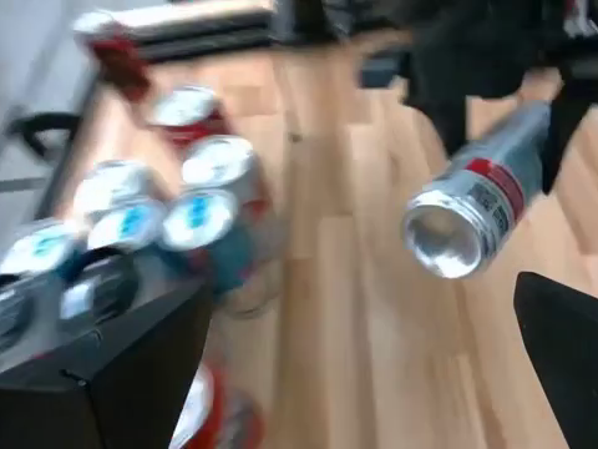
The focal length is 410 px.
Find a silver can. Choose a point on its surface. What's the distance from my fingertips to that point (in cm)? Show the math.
Where the fingertips would meet: at (352, 298), depth ≈ 11.0 cm
Silver can: at (466, 211), depth ≈ 20.8 cm
Forward = object depth - fingertip depth = 20.8 - 11.0 = 9.8 cm
Right of the fingertips ≈ 6.8 cm
Down from the fingertips ≈ -2.7 cm
Total distance = sqrt(forward^2 + right^2 + down^2) = sqrt(9.8^2 + 6.8^2 + (-2.7)^2) = 12.2 cm
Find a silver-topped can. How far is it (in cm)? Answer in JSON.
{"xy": [206, 235], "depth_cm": 27.0}
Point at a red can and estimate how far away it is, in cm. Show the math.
Location: (189, 120)
Edge pixels: (164, 133), (219, 100)
Size in pixels = sqrt((219 - 164)^2 + (133 - 100)^2) = 64 px
Physical size ≈ 5.8 cm
Depth = focal length * physical size / size in pixels = 410 * 5.8 / 64 = 37.2 cm
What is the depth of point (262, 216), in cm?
34.8
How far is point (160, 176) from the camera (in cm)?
50.0
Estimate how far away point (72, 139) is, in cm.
60.7
